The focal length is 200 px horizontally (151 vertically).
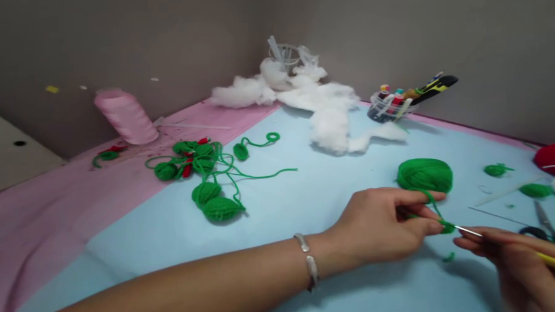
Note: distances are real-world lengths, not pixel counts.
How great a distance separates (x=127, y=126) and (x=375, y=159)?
1.373ft

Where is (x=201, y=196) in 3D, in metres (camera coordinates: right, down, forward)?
(-0.092, 0.063, 0.250)

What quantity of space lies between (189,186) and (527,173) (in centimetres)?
59.0

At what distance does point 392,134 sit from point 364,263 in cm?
31.7

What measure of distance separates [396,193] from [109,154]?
0.402m

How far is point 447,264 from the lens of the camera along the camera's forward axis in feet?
0.789

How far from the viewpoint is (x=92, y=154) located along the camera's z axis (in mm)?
319

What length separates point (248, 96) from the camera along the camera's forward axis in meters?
0.409

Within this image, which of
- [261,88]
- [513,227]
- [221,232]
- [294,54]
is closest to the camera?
[221,232]

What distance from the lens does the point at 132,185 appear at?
28.1cm

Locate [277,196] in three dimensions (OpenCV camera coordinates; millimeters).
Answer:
(1, 72, 285)

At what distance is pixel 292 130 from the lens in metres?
0.393

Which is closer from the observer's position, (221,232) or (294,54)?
(221,232)

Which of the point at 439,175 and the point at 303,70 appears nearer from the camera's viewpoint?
the point at 439,175

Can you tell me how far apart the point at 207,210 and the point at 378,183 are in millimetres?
254

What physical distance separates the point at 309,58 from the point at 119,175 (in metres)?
0.486

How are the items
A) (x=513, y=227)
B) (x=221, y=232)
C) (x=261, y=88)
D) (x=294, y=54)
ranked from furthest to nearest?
(x=294, y=54) > (x=261, y=88) > (x=513, y=227) > (x=221, y=232)

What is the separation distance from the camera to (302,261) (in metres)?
0.173

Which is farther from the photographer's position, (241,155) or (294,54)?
(294,54)

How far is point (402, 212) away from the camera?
8.75 inches

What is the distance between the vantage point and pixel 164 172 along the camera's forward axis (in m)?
0.276

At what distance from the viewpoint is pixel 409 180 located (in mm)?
283

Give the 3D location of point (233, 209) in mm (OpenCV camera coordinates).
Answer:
(-51, 83, 246)
